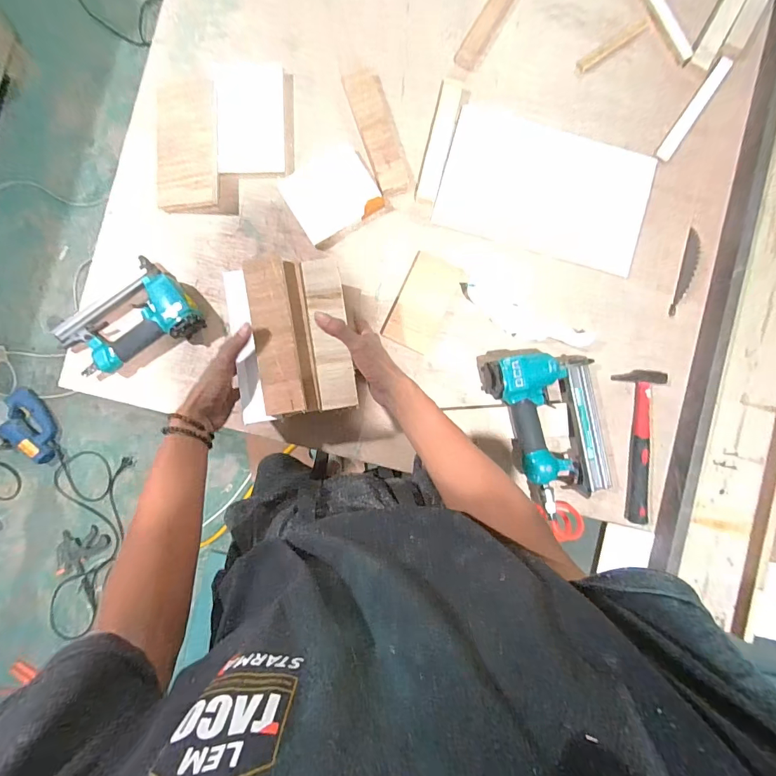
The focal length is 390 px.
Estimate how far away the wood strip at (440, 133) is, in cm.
63.7
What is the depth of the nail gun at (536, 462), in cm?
59.7
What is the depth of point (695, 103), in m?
0.656
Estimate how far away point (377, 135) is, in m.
0.622
